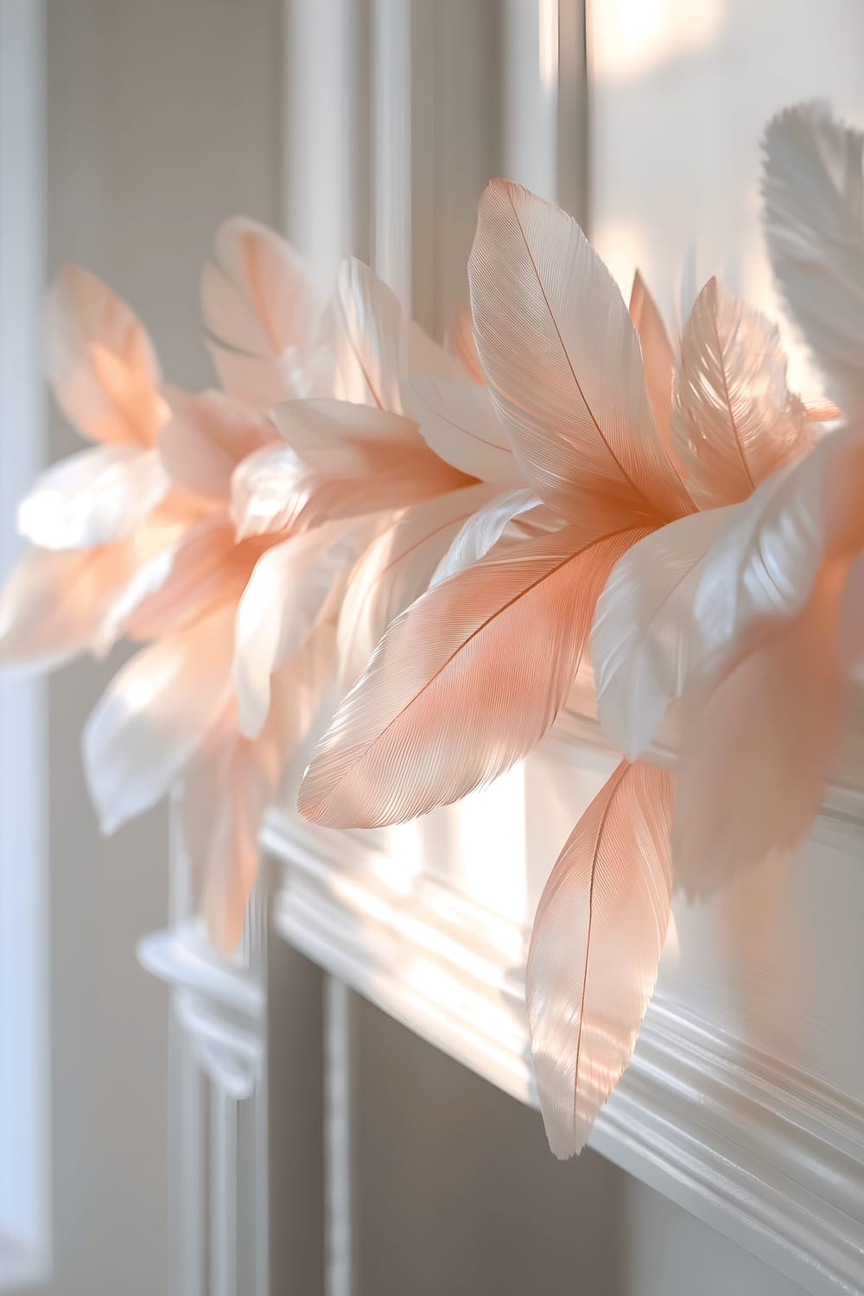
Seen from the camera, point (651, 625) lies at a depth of 485 millimetres.
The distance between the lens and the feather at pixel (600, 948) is 543 millimetres.
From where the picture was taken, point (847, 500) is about 472 millimetres away.
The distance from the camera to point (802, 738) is 492 millimetres.
